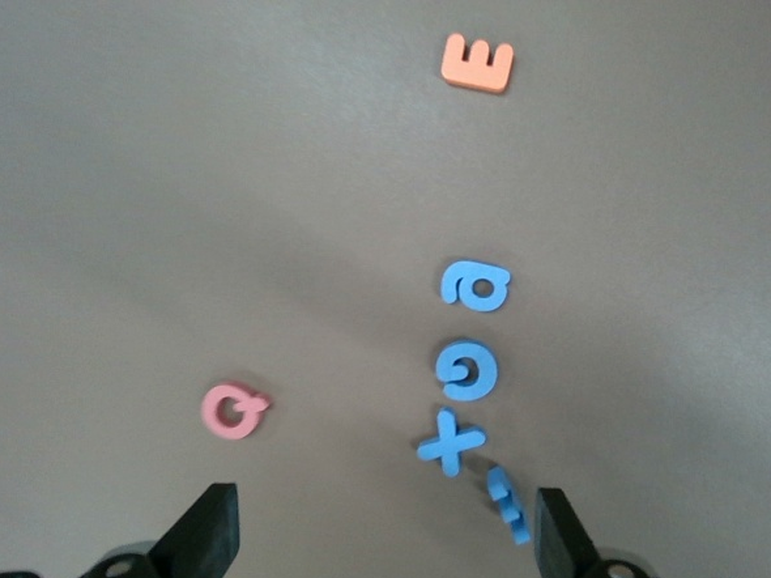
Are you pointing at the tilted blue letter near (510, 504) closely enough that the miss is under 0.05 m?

no

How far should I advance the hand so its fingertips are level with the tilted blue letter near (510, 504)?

9.7 cm

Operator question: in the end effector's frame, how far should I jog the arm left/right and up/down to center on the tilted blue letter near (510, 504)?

right by 5.8 cm, down by 4.3 cm

